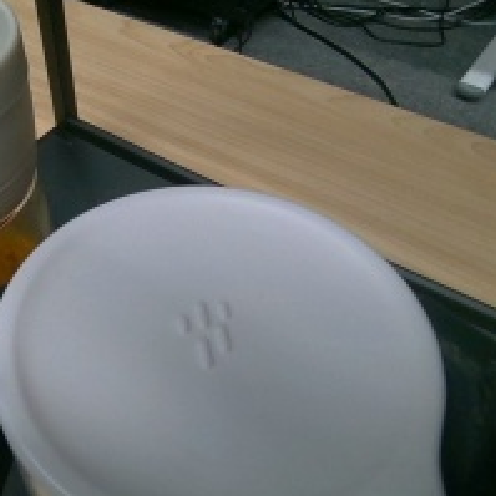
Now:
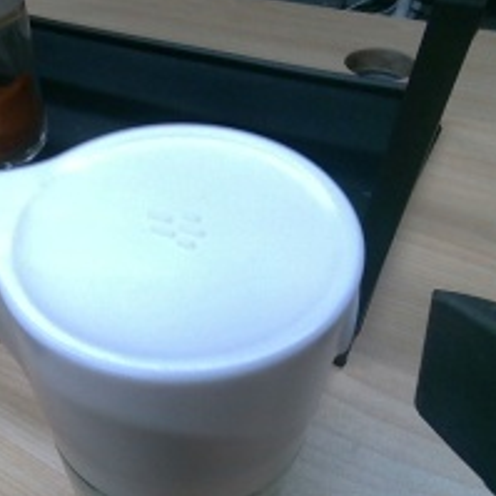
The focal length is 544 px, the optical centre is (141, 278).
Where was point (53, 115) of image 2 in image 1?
hidden
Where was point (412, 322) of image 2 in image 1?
out of view
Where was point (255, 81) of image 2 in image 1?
out of view
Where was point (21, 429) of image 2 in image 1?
out of view
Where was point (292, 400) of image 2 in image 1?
on the gripper
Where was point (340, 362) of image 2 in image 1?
out of view
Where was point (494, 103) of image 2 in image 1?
out of view
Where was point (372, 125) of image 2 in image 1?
out of view
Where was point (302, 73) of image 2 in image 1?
out of view
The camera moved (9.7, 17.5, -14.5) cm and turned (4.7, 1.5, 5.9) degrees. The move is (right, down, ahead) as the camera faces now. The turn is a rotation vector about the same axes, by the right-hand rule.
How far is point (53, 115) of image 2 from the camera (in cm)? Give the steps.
Same point in image 1: hidden, so can't triangulate
Depth by eye ≈ 33.8 cm
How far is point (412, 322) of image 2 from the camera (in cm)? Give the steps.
Same point in image 1: out of view, so can't triangulate
Depth by eye ≈ 23.1 cm
